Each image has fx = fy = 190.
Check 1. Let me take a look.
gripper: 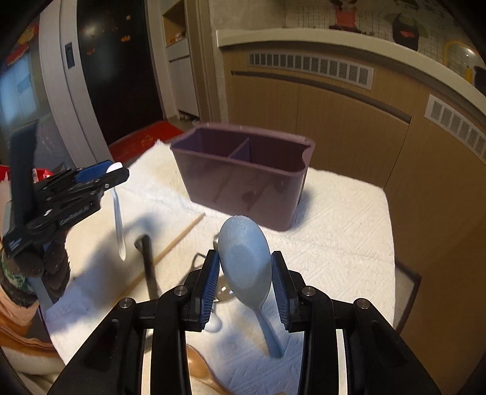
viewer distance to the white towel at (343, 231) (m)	0.25
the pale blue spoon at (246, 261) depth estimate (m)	0.12
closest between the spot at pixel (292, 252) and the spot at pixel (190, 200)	spot at pixel (292, 252)
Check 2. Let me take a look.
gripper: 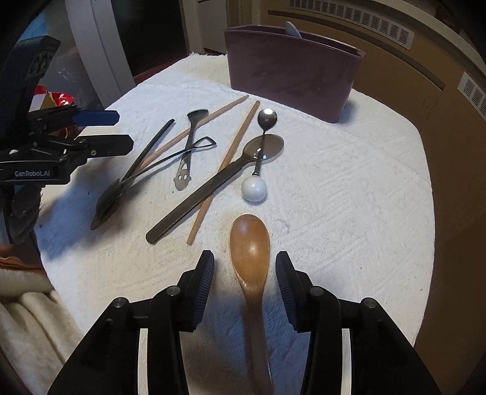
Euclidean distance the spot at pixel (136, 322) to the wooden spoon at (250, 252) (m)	0.09
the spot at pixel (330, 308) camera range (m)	0.06
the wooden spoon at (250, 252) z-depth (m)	0.13
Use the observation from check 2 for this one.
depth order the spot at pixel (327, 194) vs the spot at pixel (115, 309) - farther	spot at pixel (327, 194)
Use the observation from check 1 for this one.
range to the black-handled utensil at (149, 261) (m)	0.24
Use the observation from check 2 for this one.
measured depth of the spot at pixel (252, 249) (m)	0.13
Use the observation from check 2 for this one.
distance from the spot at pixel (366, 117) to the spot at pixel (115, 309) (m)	0.36
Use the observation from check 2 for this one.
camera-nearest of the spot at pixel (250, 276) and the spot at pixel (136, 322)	spot at pixel (136, 322)
